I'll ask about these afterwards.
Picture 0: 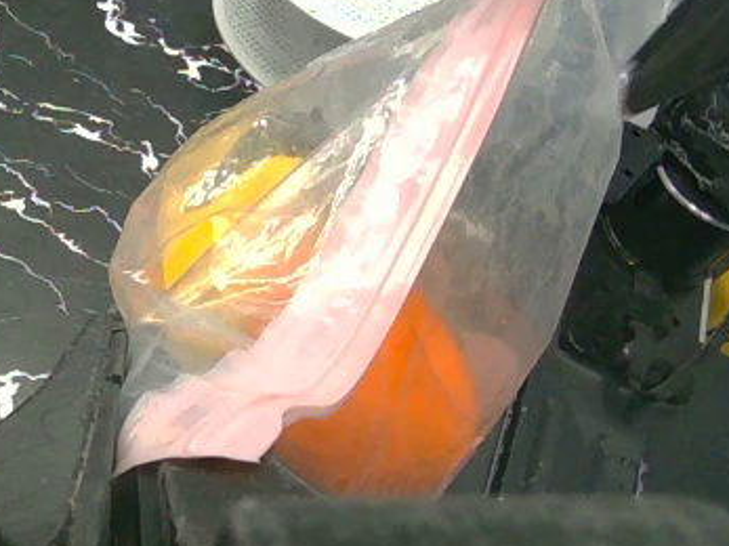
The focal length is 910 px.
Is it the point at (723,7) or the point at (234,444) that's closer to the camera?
the point at (234,444)
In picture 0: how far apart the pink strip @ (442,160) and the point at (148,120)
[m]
0.404 meters
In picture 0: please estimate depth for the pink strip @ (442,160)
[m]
0.131 meters
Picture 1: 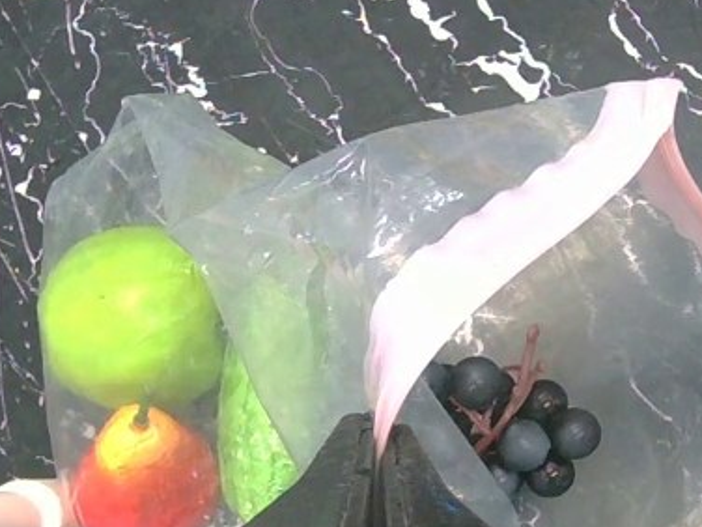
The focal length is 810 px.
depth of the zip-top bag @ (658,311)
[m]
0.356 meters
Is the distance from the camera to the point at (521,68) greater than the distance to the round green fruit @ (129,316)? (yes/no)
yes
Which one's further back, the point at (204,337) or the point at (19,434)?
the point at (19,434)
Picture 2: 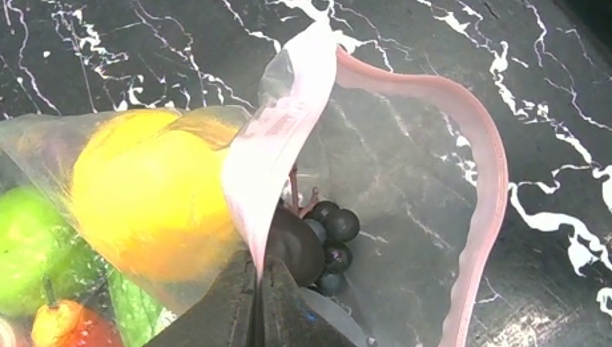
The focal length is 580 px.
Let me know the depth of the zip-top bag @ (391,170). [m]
0.372 meters
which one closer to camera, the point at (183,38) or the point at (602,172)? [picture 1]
the point at (602,172)
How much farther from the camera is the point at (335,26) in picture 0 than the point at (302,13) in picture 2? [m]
0.107 meters
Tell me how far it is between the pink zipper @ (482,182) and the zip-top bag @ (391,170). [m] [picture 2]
0.056 meters
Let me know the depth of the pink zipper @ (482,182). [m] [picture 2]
0.365 meters
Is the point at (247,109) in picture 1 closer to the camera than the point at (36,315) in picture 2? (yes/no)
no
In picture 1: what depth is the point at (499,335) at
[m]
0.363 meters
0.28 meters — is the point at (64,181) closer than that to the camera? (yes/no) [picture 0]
no
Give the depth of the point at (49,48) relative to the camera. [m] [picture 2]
0.407 meters
